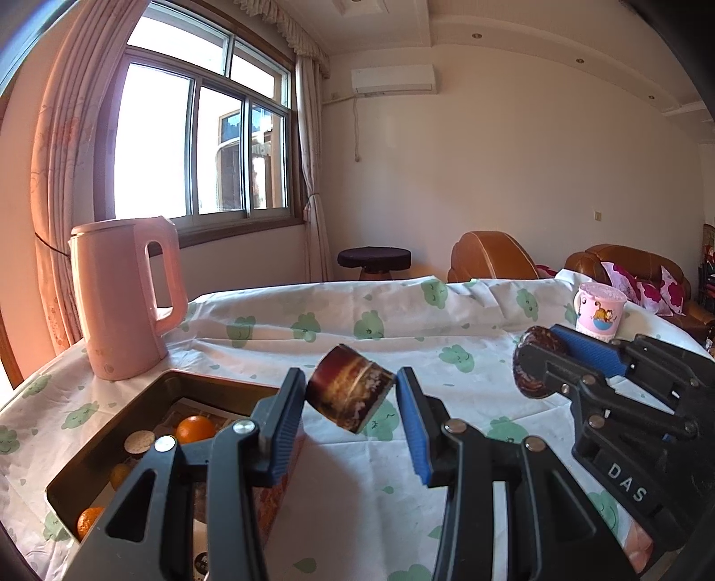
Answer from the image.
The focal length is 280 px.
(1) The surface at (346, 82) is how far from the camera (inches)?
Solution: 80.4in.
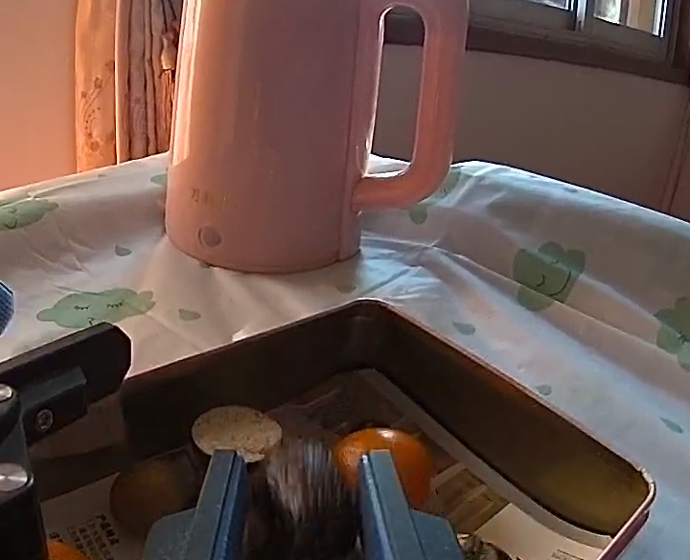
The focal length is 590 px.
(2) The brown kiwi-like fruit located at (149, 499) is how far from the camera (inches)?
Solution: 7.0in.
